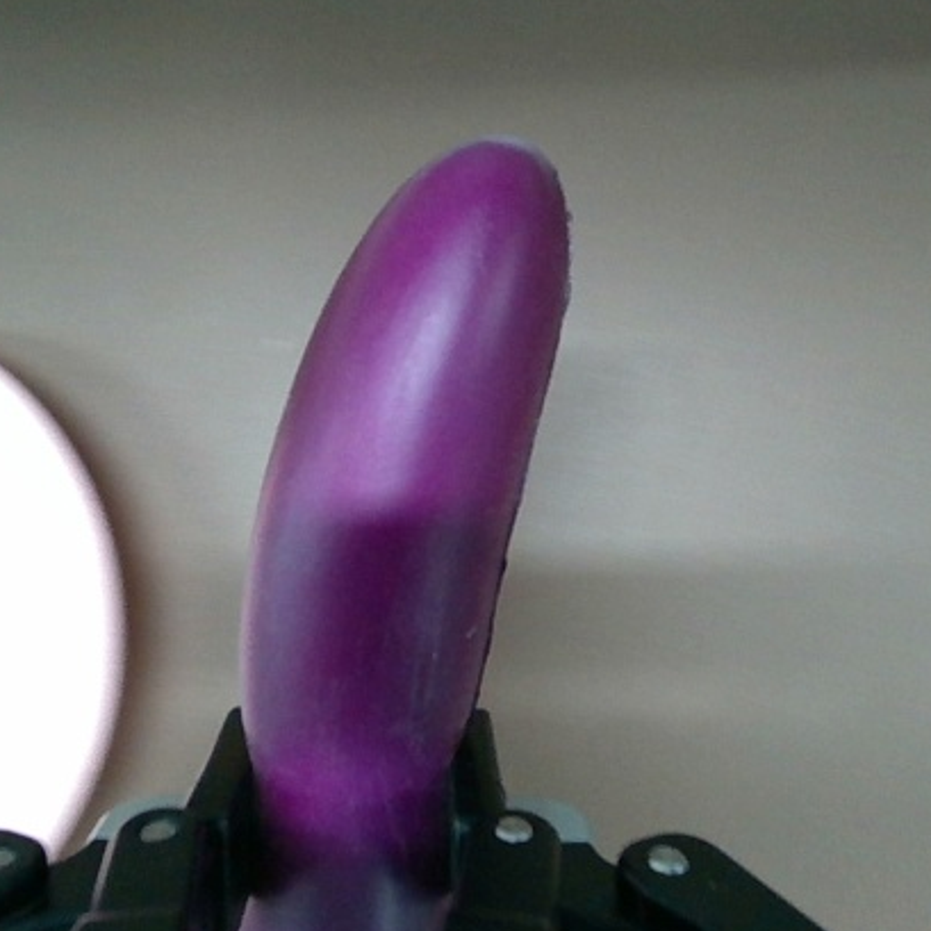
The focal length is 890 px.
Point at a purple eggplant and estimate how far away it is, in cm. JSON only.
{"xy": [401, 449], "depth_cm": 10.5}
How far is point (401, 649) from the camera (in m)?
0.111
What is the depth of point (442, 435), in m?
0.105
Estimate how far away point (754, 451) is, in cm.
25.7
